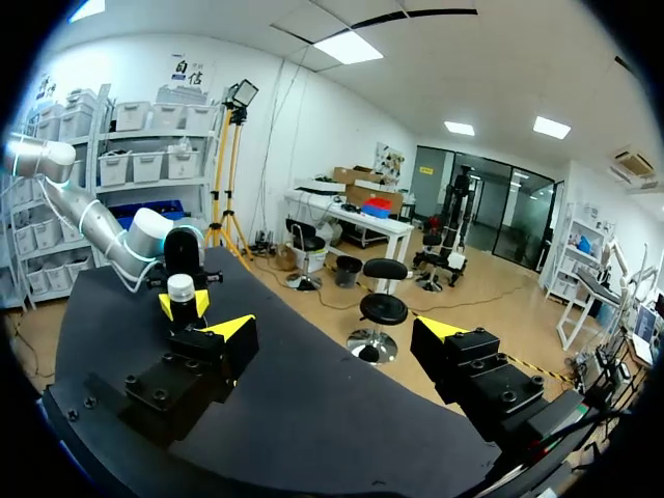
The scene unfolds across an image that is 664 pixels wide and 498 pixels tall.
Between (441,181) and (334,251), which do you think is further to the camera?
(441,181)

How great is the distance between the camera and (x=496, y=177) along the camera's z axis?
3.582 m

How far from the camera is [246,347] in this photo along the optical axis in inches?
3.74

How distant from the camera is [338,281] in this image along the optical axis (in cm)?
216.6

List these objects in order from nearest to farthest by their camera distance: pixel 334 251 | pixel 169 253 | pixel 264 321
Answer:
pixel 169 253, pixel 264 321, pixel 334 251

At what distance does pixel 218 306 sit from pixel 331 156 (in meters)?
2.932

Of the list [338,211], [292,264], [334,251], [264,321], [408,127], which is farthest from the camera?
[408,127]

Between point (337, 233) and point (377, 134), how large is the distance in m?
2.030

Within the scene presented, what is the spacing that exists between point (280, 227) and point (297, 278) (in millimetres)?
948

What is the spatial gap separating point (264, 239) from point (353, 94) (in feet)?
8.485

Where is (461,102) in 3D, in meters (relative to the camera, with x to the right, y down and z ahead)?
(1.729, -2.070, 2.189)

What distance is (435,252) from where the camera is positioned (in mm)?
2717

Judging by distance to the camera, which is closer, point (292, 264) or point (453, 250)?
point (292, 264)

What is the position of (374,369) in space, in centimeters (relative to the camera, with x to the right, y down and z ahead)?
(7.2, 24.1, 38.7)

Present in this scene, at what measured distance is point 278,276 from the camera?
2173mm

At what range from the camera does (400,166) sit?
439.5 centimetres

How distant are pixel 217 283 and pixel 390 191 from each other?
279.8cm

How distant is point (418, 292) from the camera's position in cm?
225.7

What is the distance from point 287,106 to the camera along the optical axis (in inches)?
87.14

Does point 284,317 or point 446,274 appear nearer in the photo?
point 284,317

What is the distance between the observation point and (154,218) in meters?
0.383

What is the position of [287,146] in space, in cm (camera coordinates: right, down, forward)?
(-62.2, -127.5, 245.6)

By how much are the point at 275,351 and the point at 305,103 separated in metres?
2.894
